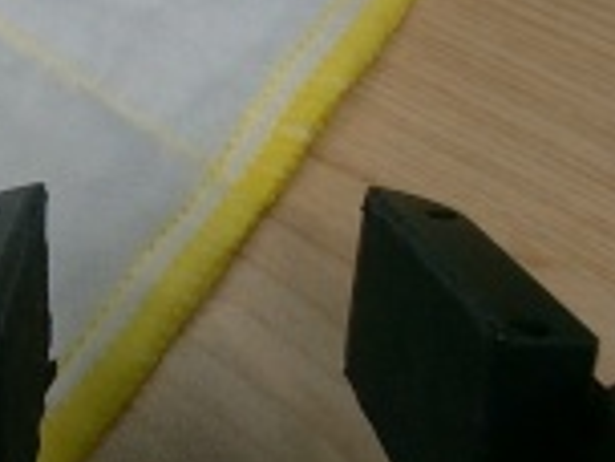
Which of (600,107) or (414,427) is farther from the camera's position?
(600,107)

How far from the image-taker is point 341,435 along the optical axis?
0.123 meters

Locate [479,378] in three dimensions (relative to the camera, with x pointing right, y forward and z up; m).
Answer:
(0.013, 0.076, -0.012)

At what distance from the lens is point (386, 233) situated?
9.4 centimetres

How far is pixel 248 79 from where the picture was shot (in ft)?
0.496

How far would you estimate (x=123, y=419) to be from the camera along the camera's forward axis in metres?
0.118

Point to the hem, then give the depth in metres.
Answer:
[309,91], 0.152 metres

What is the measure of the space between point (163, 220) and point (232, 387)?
0.028m

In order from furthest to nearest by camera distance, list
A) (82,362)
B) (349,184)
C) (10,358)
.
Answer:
(349,184) → (82,362) → (10,358)

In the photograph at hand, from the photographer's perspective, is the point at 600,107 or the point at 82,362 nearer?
the point at 82,362

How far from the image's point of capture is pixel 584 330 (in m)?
0.077

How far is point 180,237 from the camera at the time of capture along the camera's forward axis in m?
0.134

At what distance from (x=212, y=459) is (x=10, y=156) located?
57 millimetres

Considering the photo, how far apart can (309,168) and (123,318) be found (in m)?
0.040

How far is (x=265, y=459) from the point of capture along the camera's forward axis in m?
0.119

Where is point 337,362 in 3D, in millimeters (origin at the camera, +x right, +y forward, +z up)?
(4, 128, -19)

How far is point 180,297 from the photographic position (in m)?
0.128
